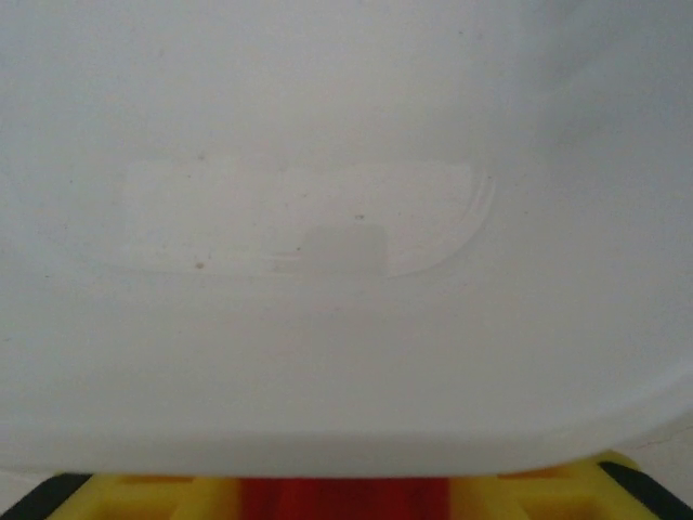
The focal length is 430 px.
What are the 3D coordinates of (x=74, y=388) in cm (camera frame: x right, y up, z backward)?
(-6.9, -3.3, -10.9)

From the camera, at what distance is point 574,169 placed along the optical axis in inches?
4.40

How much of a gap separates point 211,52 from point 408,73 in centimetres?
5.1

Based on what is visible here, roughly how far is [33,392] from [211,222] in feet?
0.21

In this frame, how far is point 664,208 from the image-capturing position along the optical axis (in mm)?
113

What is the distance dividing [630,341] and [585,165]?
0.05 meters

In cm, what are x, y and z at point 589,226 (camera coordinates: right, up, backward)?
(6.7, 0.9, -11.3)

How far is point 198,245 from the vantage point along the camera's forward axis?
10.8 centimetres

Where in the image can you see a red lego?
(341, 501)

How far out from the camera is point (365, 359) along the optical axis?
0.11 metres

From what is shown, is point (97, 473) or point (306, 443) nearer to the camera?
point (97, 473)

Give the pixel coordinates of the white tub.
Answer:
(347,217)

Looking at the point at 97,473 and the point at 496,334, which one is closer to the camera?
the point at 97,473

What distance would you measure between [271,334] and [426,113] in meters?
0.07

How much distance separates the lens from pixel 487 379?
111 mm

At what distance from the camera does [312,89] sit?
4.27 inches

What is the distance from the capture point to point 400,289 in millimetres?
111

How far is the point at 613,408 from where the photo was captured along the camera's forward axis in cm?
11.2
